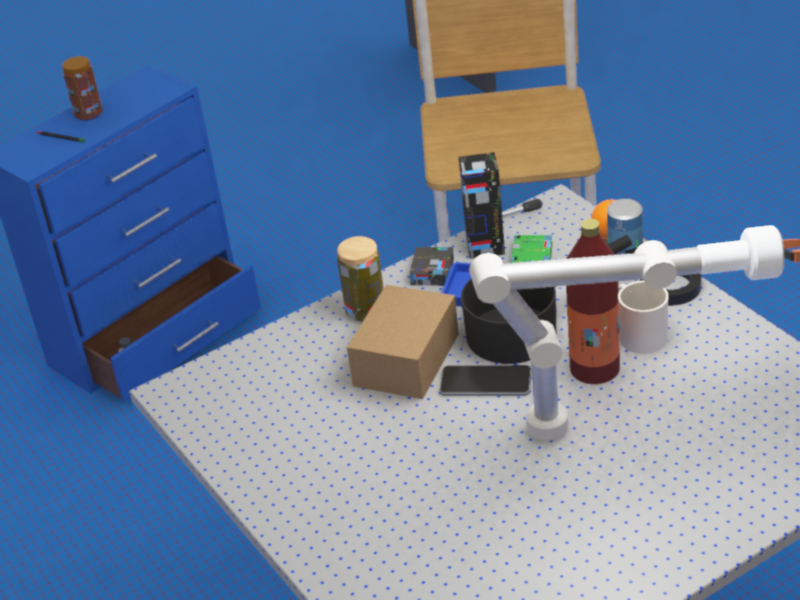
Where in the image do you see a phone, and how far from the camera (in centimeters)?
(485, 380), 273.5 centimeters

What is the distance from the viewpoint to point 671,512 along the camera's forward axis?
8.044 feet

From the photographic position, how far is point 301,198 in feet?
15.497

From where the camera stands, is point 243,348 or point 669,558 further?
point 243,348

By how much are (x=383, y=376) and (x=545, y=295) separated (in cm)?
34.6

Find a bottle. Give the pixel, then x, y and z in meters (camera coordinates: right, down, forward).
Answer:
(593, 316), at (0.325, 0.028, 2.617)

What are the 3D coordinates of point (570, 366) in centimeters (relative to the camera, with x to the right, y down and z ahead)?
(29.9, 11.7, 273.0)

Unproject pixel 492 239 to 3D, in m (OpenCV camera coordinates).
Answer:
(0.179, -0.117, 3.011)

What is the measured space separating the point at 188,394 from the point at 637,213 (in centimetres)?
89.0

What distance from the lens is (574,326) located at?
8.696 feet

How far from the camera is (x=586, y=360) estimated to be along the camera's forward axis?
8.792ft

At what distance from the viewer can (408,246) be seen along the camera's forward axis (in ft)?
14.664

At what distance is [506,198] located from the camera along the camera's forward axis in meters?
4.611

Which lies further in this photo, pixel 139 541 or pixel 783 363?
pixel 139 541

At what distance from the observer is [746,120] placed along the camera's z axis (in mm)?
4812

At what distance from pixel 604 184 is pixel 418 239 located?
59.1cm

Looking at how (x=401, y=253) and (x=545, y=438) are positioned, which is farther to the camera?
(x=401, y=253)

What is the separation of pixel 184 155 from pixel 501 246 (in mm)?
1269

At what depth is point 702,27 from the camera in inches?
208.72
